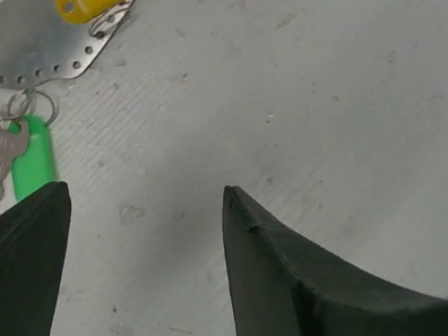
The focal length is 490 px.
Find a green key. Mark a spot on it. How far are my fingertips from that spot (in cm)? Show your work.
Where the fingertips would meet: at (144, 194), depth ~ 14.9 cm
Green key: at (32, 166), depth ~ 24.4 cm
Forward = object depth - fingertip depth = 24.4 - 14.9 = 9.5 cm
Right of the fingertips ~ -5.9 cm
Down from the fingertips ~ -0.3 cm
Distance = sqrt(forward**2 + right**2 + down**2) = sqrt(9.5**2 + (-5.9)**2 + (-0.3)**2) = 11.2 cm
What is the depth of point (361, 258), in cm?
23.9
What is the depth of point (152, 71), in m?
0.245
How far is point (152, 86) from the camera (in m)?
0.245
